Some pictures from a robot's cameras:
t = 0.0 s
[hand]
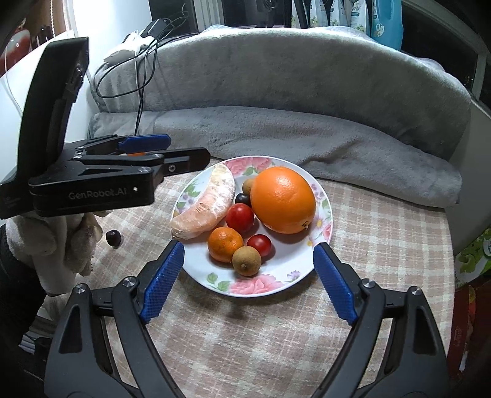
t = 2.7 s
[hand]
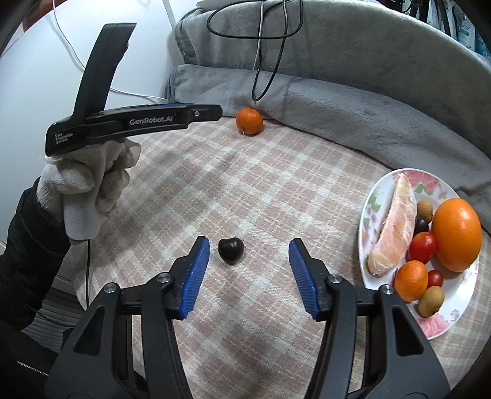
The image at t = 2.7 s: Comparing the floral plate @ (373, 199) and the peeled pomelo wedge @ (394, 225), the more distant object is the floral plate.
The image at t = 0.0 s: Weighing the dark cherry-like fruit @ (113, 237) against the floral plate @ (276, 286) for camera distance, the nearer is the floral plate.
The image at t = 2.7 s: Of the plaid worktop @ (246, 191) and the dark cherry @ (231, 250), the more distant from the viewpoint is the plaid worktop.
